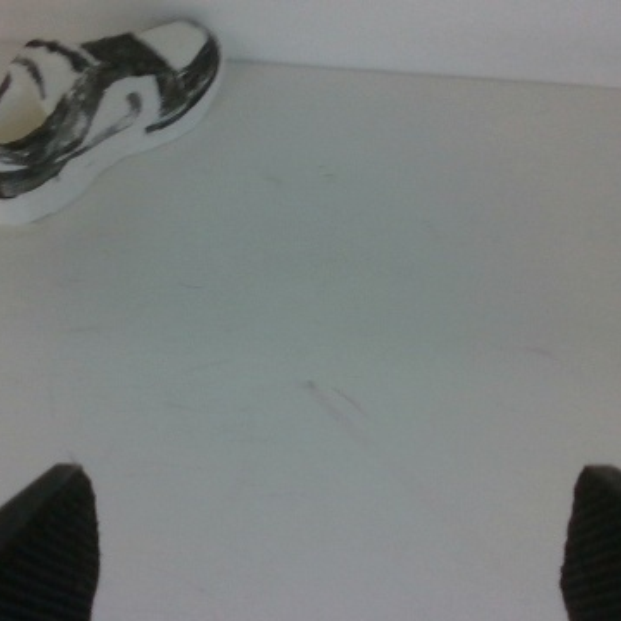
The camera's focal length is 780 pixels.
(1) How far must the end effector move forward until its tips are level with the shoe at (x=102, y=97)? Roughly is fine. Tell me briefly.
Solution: About 13 inches.
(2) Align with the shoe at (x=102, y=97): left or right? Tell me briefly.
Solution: Left, that's it.
